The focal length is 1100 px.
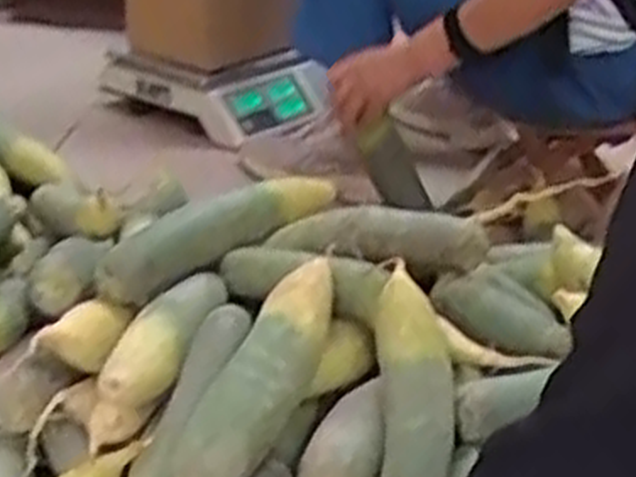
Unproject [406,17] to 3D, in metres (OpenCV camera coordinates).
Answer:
(0.125, -0.312, 1.557)

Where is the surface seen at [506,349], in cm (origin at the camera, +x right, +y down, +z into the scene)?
(15.1, 8.9, 89.4)

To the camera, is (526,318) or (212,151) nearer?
(526,318)

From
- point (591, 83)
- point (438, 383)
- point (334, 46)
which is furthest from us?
point (334, 46)

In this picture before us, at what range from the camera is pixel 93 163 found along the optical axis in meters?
1.441

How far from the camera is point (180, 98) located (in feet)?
5.304

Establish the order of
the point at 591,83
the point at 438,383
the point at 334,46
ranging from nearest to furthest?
the point at 438,383 → the point at 591,83 → the point at 334,46

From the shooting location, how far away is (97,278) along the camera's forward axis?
3.007 feet

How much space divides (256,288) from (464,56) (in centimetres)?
46.9

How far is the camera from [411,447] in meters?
0.803

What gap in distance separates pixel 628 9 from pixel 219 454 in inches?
32.02

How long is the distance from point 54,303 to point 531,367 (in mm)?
391

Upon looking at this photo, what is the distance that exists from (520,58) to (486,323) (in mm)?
475

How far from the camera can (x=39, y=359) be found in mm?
875

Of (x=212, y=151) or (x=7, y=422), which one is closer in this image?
(x=7, y=422)

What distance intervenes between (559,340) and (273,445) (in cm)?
26.5

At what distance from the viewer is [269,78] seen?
172.6cm

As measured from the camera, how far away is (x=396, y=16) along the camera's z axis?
155.2cm

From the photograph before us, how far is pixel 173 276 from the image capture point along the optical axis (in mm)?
949

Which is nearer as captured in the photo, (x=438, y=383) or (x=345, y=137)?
(x=438, y=383)

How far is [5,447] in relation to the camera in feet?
2.850

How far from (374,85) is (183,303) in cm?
52.4

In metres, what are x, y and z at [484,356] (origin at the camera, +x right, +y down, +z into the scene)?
(0.131, 0.093, 0.877)
